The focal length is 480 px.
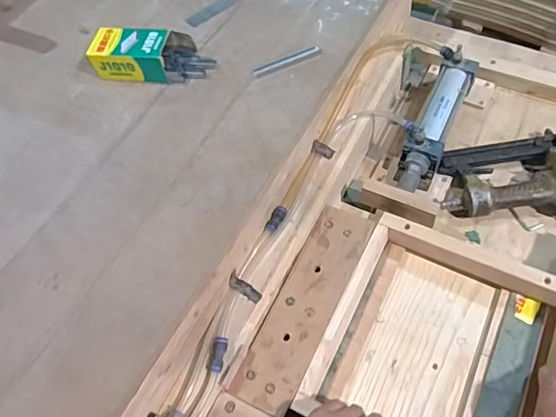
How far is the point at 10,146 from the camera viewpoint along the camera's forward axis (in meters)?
0.723

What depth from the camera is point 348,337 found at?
2.123 feet

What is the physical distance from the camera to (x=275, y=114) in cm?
68.6

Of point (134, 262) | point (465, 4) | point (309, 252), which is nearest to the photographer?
point (134, 262)

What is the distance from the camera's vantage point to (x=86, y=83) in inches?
30.56

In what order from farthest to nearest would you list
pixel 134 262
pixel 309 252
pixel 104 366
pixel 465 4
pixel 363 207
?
pixel 465 4 → pixel 363 207 → pixel 309 252 → pixel 134 262 → pixel 104 366

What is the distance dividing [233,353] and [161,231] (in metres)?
0.178

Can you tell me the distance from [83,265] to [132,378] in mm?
161

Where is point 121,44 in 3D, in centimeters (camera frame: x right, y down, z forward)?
(-23.2, -24.6, 72.6)

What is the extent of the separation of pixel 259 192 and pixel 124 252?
0.608ft

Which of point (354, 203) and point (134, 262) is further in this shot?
point (354, 203)

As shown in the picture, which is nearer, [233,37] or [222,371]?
[222,371]

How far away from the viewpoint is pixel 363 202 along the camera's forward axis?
72.3 cm

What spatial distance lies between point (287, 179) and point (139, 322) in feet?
0.888

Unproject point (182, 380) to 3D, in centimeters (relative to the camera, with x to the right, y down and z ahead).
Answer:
(-11.5, 20.8, 59.6)

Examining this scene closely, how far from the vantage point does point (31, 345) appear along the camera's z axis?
22.53 inches

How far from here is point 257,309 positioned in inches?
24.73

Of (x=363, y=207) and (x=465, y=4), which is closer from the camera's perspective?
(x=363, y=207)

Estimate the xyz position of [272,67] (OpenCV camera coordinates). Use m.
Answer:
(-0.007, -0.220, 0.738)

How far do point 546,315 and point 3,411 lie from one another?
0.661 m

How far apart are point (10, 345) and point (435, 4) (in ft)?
4.530

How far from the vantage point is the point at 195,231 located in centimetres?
61.8

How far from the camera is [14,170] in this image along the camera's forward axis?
702 mm
